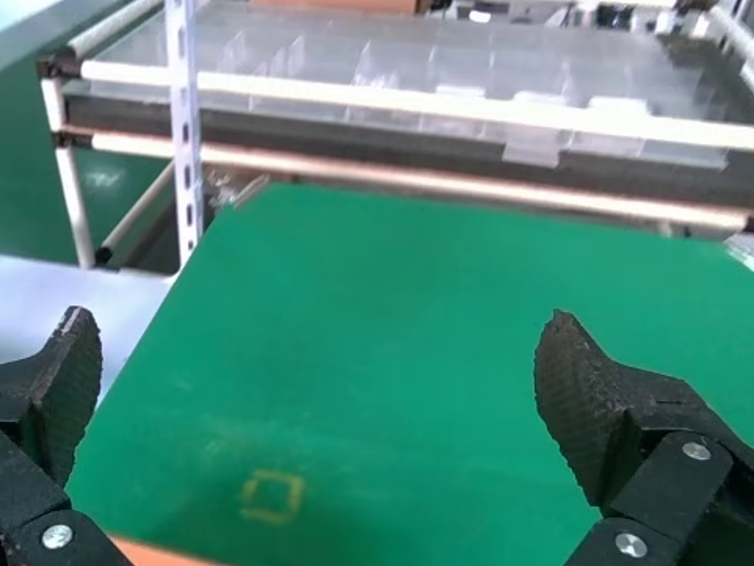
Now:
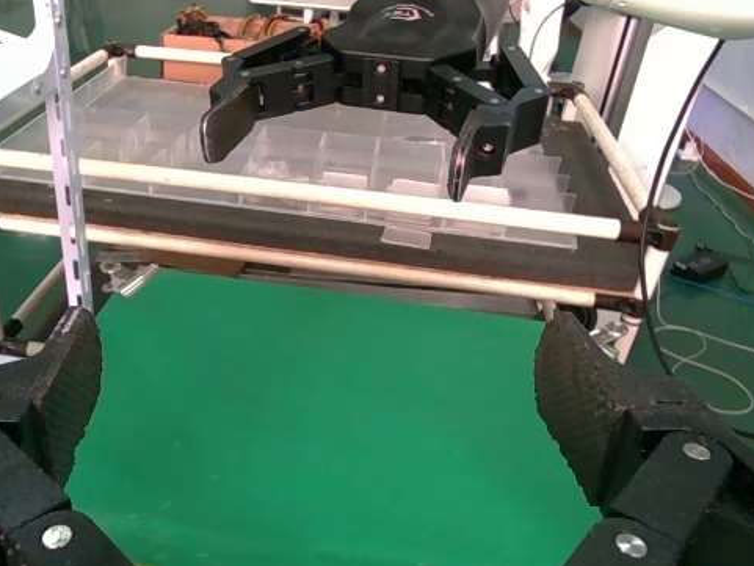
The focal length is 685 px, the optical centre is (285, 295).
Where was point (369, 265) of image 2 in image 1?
[489, 184]
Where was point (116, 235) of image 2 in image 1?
[215, 153]
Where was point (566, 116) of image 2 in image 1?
[697, 32]
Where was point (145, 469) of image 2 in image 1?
[277, 377]
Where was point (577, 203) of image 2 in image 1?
[725, 117]
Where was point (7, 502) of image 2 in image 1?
on the gripper
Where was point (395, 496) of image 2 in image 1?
hidden
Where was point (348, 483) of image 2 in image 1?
[500, 399]
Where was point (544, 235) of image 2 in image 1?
[689, 151]
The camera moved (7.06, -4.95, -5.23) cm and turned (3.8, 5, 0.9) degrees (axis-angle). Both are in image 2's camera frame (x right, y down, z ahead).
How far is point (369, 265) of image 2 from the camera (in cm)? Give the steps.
Match in image 1: (489, 184)
Lens distortion: small
Without the rotation = (489, 184) rotated by (-3.8, -5, -0.9) degrees = (423, 229)
Disparity in x = 423 − 369 = 54 px
Pixels from centre = 423 − 285 = 138 px
Depth = (focal length × move right − pixels from centre × move ahead) ÷ disparity = (685 × 7.06 − 138 × (-5.23)) ÷ 54 = (4836.1 − (-721.74)) ÷ 54 = 5557.84 ÷ 54 = 102.9 cm
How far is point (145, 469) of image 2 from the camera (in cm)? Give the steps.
Match in image 1: (277, 377)
Lens distortion: small
Without the rotation = (277, 377) rotated by (-3.8, -5, -0.9) degrees = (218, 425)
Disparity in x = 218 − 145 = 73 px
Pixels from centre = 218 − 285 = -67 px
Depth = (focal length × move right − pixels from centre × move ahead) ÷ disparity = (685 × 7.06 − (-67) × (-5.23)) ÷ 73 = (4836.1 − 350.41) ÷ 73 = 4485.69 ÷ 73 = 61.4 cm
